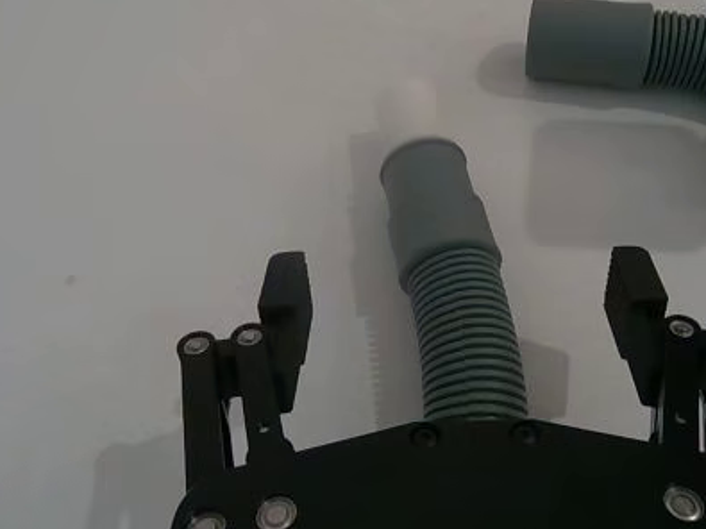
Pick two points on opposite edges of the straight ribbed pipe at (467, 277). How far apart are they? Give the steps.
Actual span ≈ 2.2 cm
Opposite edges: (405, 290), (501, 271)
Apparent span = sqrt((501 - 405)^2 + (290 - 271)^2) = 98 px
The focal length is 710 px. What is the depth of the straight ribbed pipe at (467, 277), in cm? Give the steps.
Depth = focal length * actual span / apparent span = 710 * 2.2 / 98 = 15.9 cm
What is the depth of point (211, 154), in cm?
18.5
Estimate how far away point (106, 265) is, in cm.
16.0
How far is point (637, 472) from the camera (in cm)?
10.0
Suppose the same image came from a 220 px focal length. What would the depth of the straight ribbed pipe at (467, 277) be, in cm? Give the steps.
Depth = focal length * actual span / apparent span = 220 * 2.2 / 98 = 4.9 cm
